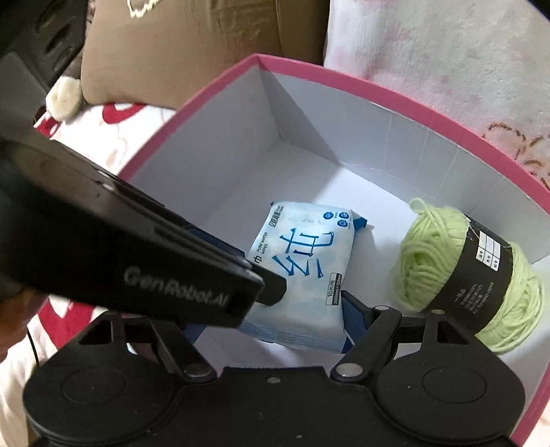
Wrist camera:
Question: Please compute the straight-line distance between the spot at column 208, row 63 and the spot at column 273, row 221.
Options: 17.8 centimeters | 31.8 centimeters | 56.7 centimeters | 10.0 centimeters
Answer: 17.8 centimeters

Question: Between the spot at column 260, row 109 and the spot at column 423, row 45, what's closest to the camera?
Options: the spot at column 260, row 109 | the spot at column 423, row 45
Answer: the spot at column 423, row 45

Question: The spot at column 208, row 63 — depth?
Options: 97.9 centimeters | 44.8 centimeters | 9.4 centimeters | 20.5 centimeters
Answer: 20.5 centimeters

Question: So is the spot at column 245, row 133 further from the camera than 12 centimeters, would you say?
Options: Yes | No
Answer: Yes

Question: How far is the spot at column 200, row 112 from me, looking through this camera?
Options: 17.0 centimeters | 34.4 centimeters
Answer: 17.0 centimeters

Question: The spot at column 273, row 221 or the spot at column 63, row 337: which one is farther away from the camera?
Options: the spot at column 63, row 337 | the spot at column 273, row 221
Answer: the spot at column 63, row 337

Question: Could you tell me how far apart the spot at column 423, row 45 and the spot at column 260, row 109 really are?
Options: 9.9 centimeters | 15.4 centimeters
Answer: 15.4 centimeters

